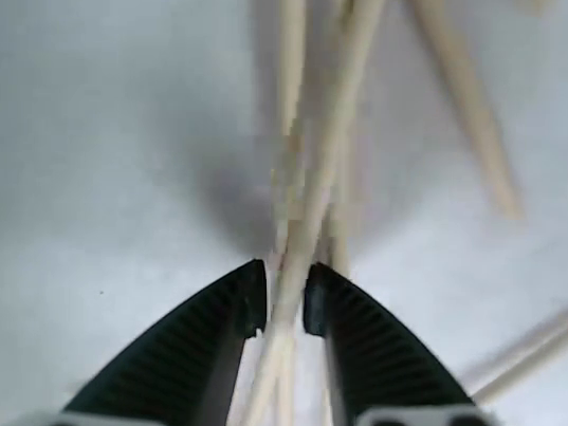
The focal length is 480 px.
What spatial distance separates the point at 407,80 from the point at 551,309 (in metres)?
0.075

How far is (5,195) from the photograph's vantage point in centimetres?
12.0

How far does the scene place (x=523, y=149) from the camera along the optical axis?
11.0 centimetres

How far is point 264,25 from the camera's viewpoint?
3.98 inches

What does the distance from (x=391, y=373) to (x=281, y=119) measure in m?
0.059

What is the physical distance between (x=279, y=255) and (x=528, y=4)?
0.260 feet

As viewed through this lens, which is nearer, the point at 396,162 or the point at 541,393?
the point at 396,162

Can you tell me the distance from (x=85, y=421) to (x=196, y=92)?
0.069m

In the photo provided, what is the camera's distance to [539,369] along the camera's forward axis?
0.136 metres

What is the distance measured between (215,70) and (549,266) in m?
0.097

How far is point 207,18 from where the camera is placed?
3.98 inches

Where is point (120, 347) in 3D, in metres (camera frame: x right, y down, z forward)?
(-0.047, 0.039, 0.138)

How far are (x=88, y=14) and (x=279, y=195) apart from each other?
57 millimetres

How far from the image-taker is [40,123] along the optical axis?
112 mm

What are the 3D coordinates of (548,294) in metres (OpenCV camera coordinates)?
(0.071, 0.022, 0.126)

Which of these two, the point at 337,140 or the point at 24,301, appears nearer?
the point at 337,140

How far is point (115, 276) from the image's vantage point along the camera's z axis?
129 millimetres

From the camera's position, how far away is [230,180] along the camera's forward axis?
116mm

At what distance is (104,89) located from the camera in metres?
0.108

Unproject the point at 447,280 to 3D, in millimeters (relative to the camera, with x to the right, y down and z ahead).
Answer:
(44, 18, 125)

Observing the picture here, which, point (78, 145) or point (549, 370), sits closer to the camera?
point (78, 145)
